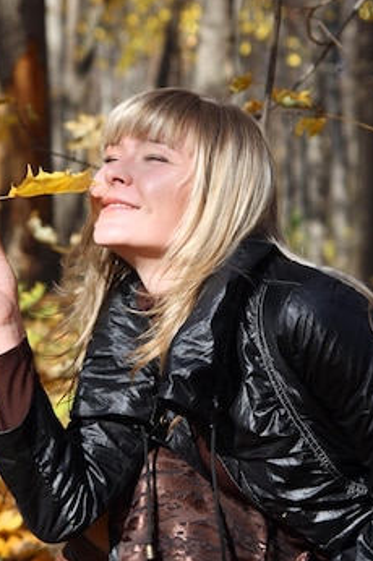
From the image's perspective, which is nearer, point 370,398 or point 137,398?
point 370,398

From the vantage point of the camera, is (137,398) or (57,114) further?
(57,114)

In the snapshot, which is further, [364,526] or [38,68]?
[38,68]

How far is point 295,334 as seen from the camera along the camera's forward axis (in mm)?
1757

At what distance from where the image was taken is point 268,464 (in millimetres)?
1839

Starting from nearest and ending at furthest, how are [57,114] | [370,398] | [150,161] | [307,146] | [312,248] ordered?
1. [370,398]
2. [150,161]
3. [57,114]
4. [312,248]
5. [307,146]

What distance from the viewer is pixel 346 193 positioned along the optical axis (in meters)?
12.4

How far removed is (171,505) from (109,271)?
601 millimetres

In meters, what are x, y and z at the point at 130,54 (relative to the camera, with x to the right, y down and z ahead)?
(-0.76, -3.08, 13.31)

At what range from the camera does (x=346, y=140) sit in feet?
42.1

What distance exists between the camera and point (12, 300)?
1974mm

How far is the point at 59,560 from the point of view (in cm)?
215

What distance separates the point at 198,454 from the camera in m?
1.95

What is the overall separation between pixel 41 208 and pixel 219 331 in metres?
2.79

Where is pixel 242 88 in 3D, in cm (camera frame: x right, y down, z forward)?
(16, -54, 276)

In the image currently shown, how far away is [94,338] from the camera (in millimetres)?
2209

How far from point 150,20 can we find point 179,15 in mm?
7656

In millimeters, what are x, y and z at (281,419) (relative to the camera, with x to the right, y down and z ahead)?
(175, 256, 1801)

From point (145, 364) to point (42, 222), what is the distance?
247 cm

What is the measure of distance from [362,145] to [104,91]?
43.2 feet

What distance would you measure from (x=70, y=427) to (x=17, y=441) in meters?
0.27

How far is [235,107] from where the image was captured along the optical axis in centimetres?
213

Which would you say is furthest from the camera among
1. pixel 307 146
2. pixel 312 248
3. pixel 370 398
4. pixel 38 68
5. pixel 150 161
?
pixel 307 146
